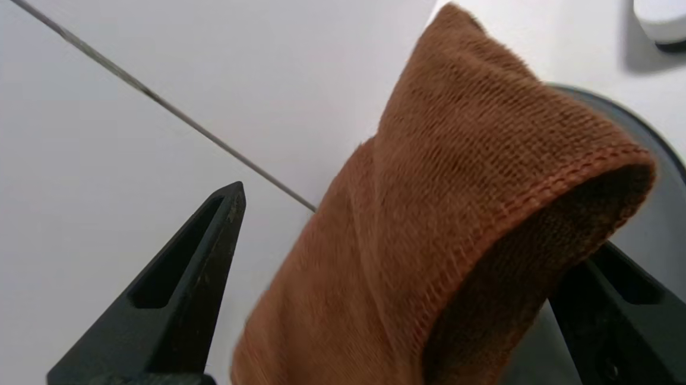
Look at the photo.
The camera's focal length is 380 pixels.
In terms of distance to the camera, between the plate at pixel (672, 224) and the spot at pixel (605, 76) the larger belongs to the spot at pixel (605, 76).
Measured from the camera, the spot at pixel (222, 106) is 26 cm away.
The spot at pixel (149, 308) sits 7 cm from the camera.
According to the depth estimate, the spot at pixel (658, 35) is 17 cm from the camera.
